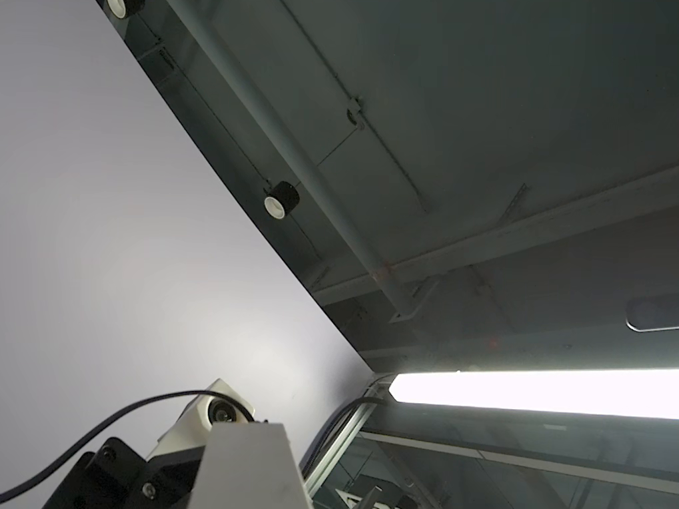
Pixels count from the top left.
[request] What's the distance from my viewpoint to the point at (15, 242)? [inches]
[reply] 25.7 inches
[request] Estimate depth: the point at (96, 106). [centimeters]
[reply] 78.1 centimeters
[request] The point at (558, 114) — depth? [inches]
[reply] 95.4 inches
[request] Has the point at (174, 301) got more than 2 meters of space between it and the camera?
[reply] no
